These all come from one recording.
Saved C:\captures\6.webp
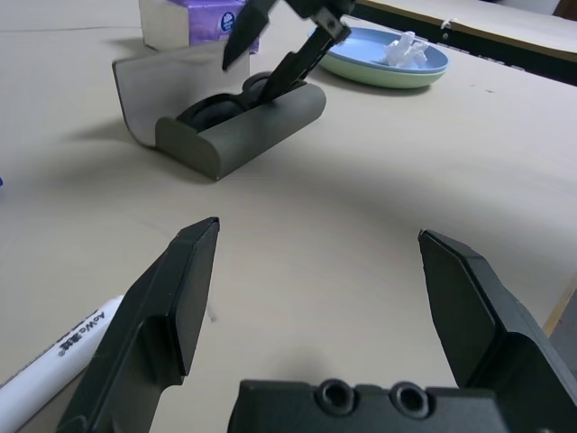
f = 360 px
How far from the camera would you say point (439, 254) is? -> Somewhere near 11.1cm.
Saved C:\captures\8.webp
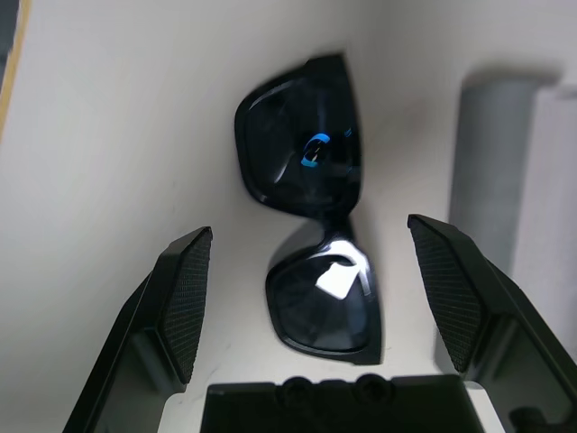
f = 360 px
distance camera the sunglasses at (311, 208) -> Close to 17.0cm.
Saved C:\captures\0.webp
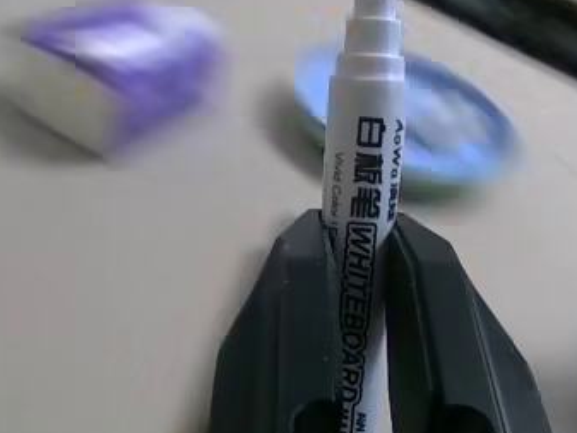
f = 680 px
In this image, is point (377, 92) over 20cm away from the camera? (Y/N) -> N.
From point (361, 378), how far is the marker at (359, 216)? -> Roughly 3.2cm in a straight line.
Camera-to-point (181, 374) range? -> I'd estimate 33.8cm.
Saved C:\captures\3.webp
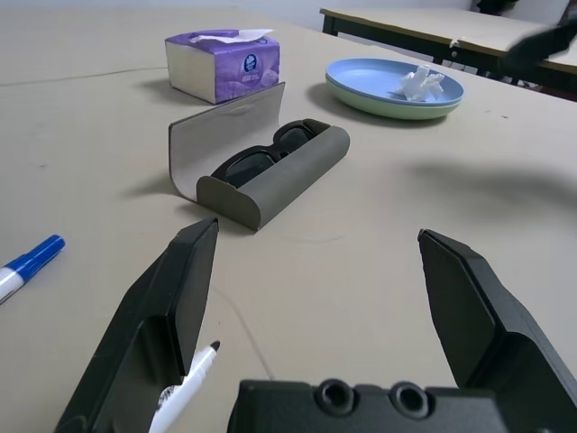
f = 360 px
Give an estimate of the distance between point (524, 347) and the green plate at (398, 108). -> Somewhere around 40.1cm.
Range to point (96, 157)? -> About 31.3cm from the camera.
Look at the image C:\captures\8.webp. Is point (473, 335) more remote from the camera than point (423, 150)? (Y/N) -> N.
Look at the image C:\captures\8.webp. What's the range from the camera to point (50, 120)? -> Maybe 14.3cm.
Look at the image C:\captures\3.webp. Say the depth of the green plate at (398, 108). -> Close to 43.4cm.
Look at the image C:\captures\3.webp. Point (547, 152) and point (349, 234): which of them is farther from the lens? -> Point (547, 152) is the farther one.
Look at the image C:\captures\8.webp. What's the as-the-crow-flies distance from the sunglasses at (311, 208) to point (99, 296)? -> Roughly 10.7cm in a straight line.
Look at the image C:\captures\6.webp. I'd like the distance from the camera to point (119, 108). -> Roughly 30.4cm from the viewpoint.
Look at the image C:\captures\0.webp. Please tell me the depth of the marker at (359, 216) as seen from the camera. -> Looks like 12.1cm.
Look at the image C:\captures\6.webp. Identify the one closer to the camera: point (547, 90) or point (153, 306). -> Point (153, 306) is nearer.
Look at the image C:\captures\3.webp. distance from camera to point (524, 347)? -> 7.6cm or so.
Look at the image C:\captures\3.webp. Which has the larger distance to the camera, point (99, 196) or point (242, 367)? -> Point (99, 196) is the more distant one.
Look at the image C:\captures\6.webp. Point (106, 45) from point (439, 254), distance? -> Roughly 47.2cm in a straight line.
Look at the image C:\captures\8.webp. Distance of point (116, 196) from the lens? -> It's roughly 15.4cm from the lens.
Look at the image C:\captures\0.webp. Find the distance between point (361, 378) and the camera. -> Looks like 12.9cm.
